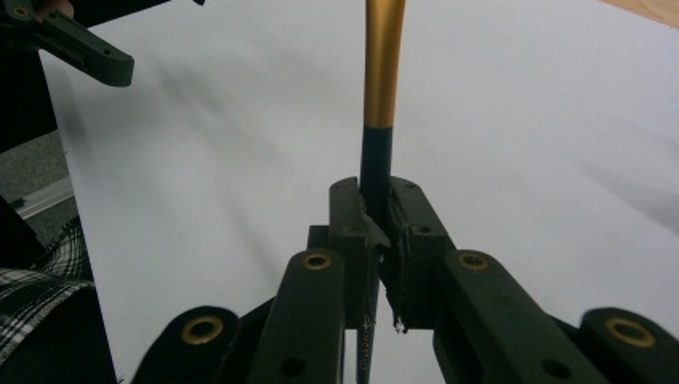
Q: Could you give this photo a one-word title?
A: Gripping
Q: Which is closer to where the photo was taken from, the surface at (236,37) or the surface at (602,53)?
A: the surface at (602,53)
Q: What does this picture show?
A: A dark gripper holds a slender gold and dark blue stick over a white surface, with part of another dark gripper and some black-and-white plaid fabric at the left.
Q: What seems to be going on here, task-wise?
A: A gripper is holding a slender stick-like object above a white surface.
